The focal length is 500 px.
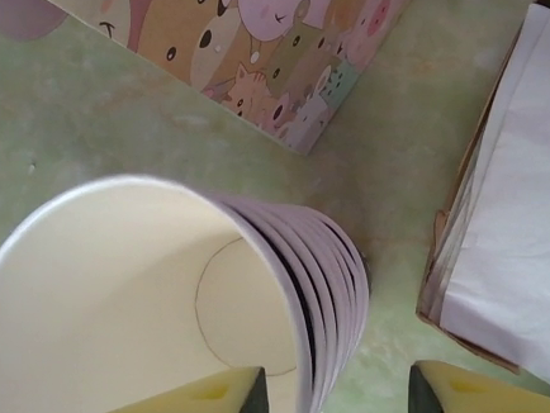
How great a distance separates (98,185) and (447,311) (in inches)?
8.49

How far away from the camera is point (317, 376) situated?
125 mm

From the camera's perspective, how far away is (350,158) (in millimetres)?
341

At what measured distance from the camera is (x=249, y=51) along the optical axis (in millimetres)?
205

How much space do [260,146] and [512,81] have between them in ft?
0.581

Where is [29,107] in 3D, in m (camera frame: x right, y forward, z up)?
(-0.205, 0.434, 0.084)

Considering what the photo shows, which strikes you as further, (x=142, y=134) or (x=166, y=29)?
(x=142, y=134)

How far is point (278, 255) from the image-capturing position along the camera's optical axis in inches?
4.91

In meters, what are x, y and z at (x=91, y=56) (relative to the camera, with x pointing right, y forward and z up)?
(-0.149, 0.418, 0.124)

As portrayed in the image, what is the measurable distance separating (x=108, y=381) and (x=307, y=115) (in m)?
0.192

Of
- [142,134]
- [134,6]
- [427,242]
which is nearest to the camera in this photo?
[134,6]

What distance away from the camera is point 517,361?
0.258 m

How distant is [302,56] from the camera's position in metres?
0.247

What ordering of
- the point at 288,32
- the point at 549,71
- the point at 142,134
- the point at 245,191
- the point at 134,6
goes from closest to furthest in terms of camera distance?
the point at 134,6
the point at 288,32
the point at 549,71
the point at 245,191
the point at 142,134

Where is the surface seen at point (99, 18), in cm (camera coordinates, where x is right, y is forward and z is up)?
(-4.7, 13.6, 5.0)

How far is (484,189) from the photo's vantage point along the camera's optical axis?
0.910ft

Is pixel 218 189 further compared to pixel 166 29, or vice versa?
pixel 218 189

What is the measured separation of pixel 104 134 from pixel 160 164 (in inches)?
2.25

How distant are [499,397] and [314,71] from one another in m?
0.227

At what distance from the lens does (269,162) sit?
1.182 feet

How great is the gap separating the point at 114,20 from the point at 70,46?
12.71 inches

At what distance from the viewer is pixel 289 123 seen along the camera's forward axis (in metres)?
0.288

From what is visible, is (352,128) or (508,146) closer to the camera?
(508,146)
